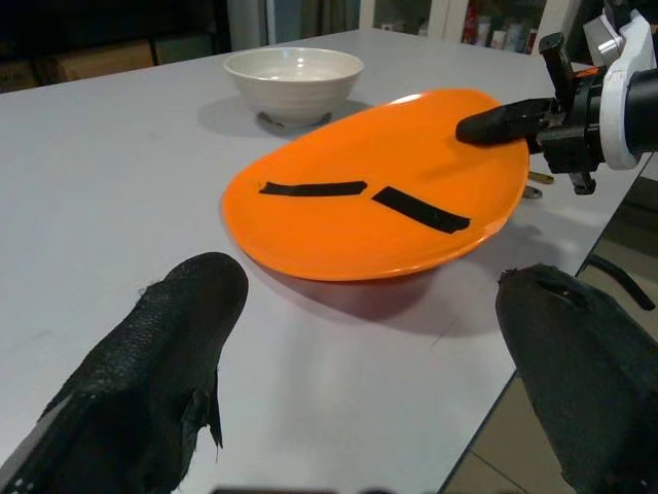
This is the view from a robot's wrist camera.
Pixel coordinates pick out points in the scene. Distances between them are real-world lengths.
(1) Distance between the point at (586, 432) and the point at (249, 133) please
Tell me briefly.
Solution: Around 43.6 cm.
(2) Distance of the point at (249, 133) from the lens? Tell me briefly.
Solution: The camera is 45.5 cm from the point at (249, 133).
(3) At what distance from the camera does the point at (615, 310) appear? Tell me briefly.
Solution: About 7.2 cm.
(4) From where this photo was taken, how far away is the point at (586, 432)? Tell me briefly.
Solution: Somewhere near 6.9 cm.
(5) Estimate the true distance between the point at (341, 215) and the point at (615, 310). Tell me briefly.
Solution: Estimated: 23.5 cm.
